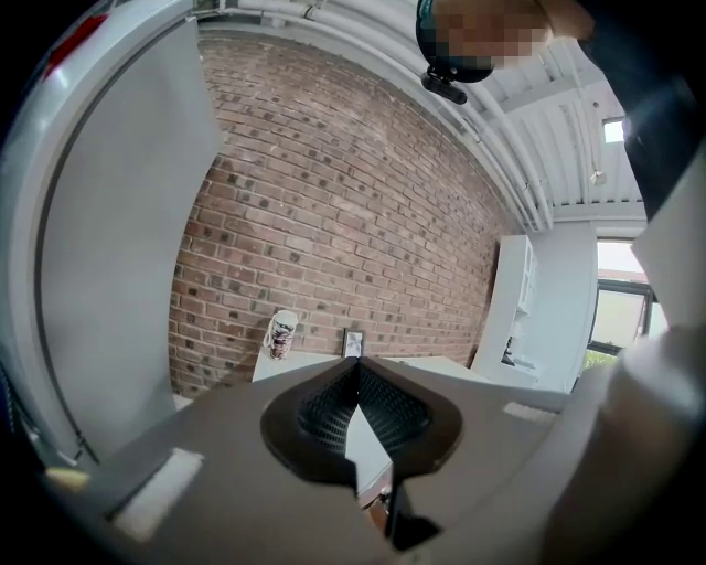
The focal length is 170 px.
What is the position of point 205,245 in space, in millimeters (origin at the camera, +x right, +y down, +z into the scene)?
(-555, -128, 494)

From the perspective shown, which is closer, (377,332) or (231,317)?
(231,317)

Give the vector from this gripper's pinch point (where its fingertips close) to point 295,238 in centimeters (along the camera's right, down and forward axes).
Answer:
(-24.4, -21.6, 52.2)

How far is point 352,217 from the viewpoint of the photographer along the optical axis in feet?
2.356

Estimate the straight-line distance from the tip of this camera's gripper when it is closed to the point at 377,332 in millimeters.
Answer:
770

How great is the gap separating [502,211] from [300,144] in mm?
1999

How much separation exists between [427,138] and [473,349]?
1799mm

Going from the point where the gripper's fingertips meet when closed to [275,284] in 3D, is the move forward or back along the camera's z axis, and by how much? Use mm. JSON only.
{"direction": "forward", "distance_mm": 509}

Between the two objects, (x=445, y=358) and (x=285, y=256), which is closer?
(x=285, y=256)

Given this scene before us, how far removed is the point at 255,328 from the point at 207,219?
464mm

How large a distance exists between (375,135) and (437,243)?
71.4 centimetres

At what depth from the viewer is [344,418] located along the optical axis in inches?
3.43

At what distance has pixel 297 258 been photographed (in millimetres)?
644

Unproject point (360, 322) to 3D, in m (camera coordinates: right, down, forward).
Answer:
(0.027, 0.209, 0.791)

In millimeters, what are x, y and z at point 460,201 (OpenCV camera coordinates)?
(772, -572, 1030)

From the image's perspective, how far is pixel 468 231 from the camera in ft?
3.573

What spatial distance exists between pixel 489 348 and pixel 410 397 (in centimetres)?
167.1

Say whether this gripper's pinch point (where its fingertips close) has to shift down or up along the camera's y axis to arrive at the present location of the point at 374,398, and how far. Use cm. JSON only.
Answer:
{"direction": "down", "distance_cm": 1.8}

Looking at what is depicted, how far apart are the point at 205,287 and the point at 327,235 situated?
527 mm

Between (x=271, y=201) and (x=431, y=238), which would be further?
(x=431, y=238)

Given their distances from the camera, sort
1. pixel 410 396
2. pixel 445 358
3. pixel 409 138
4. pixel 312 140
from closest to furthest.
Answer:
1. pixel 410 396
2. pixel 312 140
3. pixel 409 138
4. pixel 445 358

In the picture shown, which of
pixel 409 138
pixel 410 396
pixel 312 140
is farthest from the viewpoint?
pixel 409 138

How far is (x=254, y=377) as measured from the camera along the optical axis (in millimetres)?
415

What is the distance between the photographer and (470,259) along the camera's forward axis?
3.709ft

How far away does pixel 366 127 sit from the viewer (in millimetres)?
690

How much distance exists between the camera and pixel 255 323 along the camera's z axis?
0.599 meters

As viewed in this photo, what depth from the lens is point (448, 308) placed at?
42.02 inches
